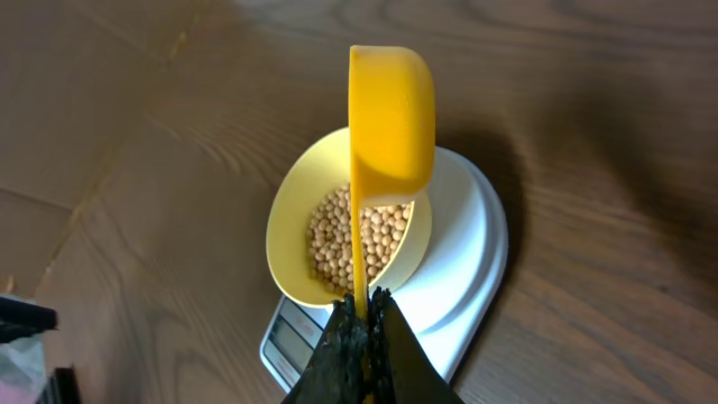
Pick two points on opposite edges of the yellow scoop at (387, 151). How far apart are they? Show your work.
Physical span ~ 2.8 cm
Endpoints: (351, 151), (433, 151)
Span in pixels = 433 - 351 = 82 px
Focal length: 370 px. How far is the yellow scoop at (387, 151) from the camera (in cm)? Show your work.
Depth = focal length * physical span / span in pixels = 370 * 2.8 / 82 = 12.6 cm
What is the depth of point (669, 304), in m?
0.183
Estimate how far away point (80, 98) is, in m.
0.739
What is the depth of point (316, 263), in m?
0.256
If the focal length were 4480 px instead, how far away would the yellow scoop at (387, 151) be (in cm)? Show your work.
Depth = focal length * physical span / span in pixels = 4480 * 2.8 / 82 = 153.0 cm
